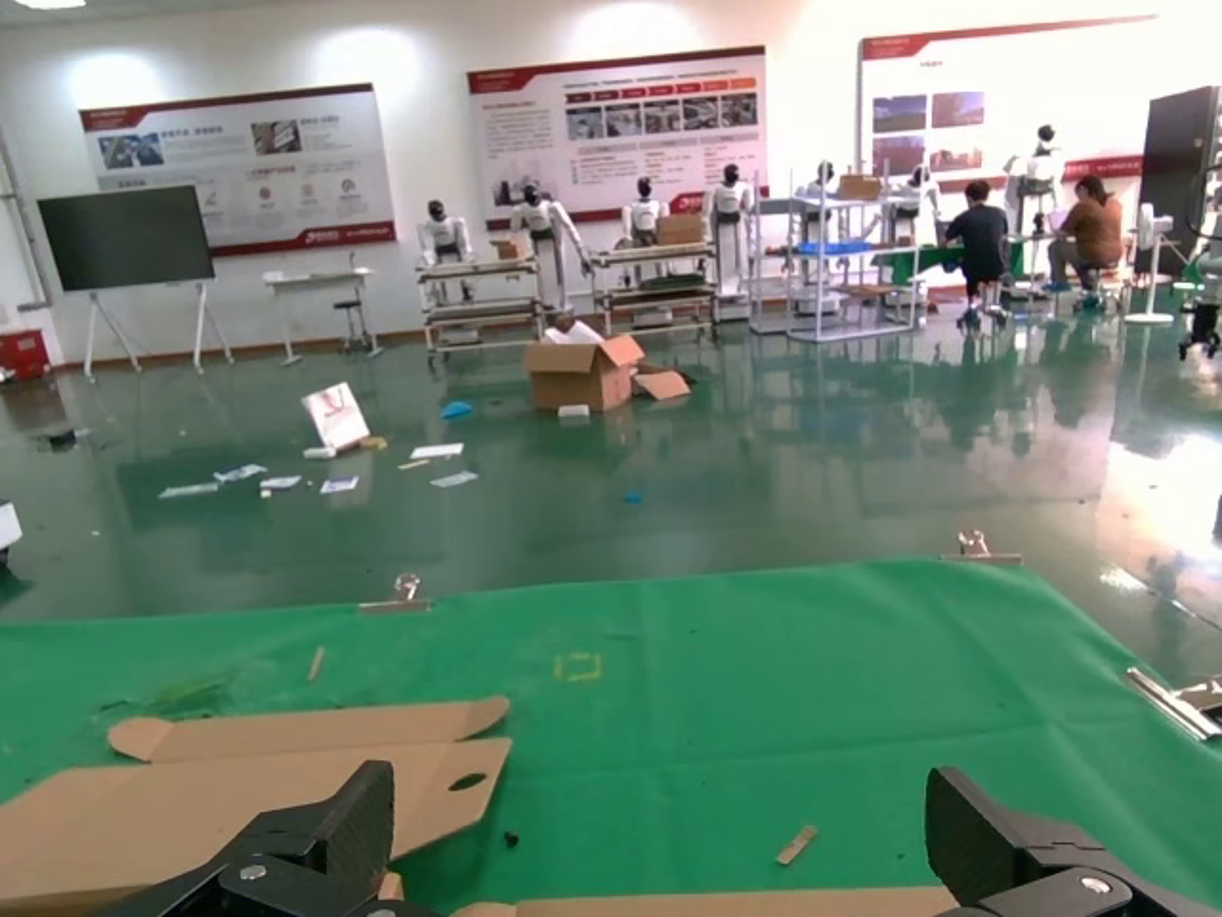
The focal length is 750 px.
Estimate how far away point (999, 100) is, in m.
6.033
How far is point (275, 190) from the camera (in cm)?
647.9
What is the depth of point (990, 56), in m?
5.941
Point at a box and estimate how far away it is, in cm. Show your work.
Position in the image: (569, 373)
Opposite edges: (530, 379), (631, 371)
Size in the image = √((631 - 530)² + (379 - 371)²) = 101 px
Real size ≈ 60.0 cm
Distance = focal length × real size / size in the image = 750 × 60.0 / 101 = 445.5 cm
